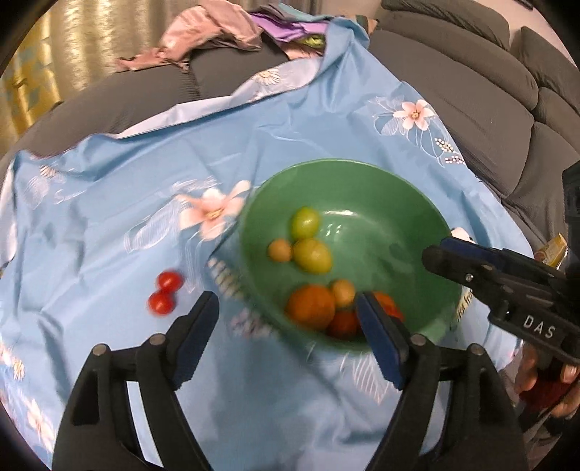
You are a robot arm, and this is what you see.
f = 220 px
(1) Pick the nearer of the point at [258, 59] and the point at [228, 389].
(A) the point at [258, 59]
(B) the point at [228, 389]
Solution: (B) the point at [228, 389]
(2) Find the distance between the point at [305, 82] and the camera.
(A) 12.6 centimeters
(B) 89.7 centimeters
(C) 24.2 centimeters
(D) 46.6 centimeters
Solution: (D) 46.6 centimeters
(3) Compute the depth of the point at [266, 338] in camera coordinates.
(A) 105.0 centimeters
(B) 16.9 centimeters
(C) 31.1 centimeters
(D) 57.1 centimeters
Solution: (B) 16.9 centimeters
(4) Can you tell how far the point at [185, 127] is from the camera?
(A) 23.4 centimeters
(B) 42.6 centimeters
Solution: (B) 42.6 centimeters
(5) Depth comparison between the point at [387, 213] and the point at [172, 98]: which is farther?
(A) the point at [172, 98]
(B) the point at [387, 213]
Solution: (A) the point at [172, 98]
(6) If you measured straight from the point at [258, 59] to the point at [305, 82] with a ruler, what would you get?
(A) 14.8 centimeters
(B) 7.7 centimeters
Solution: (A) 14.8 centimeters
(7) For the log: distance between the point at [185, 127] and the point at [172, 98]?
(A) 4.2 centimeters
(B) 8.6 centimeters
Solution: (B) 8.6 centimeters
